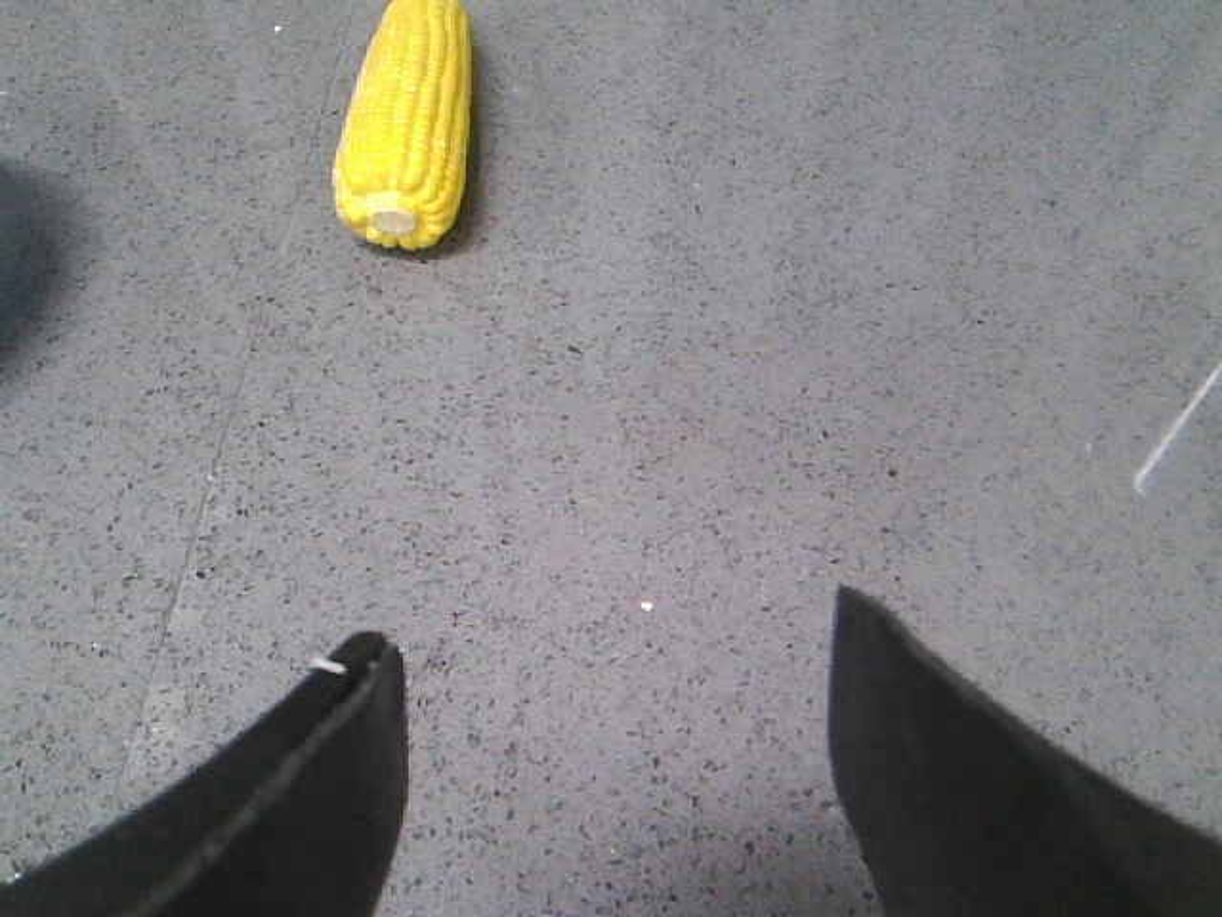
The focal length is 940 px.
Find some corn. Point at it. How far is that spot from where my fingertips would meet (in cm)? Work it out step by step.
Where the fingertips would meet: pixel (628, 694), depth ≈ 11.7 cm
Corn: pixel (401, 157), depth ≈ 36.9 cm
Ahead = object depth - fingertip depth = 36.9 - 11.7 = 25.2 cm
Right of the fingertips ≈ -8.2 cm
Down from the fingertips ≈ -14.1 cm
Distance = √(ahead² + right² + down²) = √(25.2² + (-8.2)² + (-14.1)²) = 30.0 cm
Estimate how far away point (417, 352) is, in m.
0.362
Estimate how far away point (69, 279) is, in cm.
38.1
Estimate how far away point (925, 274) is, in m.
0.394
